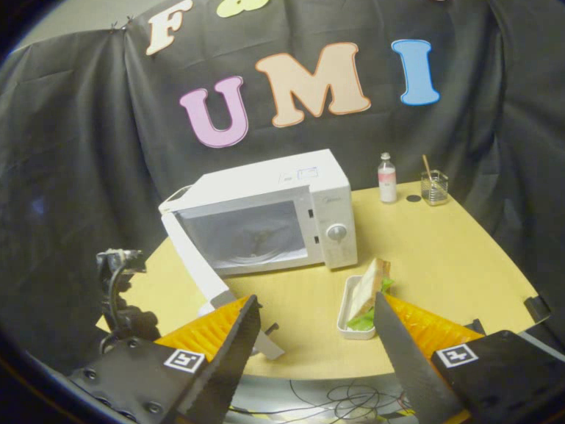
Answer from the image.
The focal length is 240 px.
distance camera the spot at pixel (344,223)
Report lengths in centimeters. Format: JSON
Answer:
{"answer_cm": 47.6}
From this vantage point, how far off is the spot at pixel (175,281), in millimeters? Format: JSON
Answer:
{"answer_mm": 670}
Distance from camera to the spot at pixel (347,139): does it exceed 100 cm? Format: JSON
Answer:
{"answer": false}
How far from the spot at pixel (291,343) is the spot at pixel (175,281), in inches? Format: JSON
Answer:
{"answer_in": 17.9}
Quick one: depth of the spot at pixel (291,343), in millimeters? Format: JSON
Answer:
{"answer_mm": 390}
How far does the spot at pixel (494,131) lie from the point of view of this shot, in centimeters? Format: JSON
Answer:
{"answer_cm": 60.1}
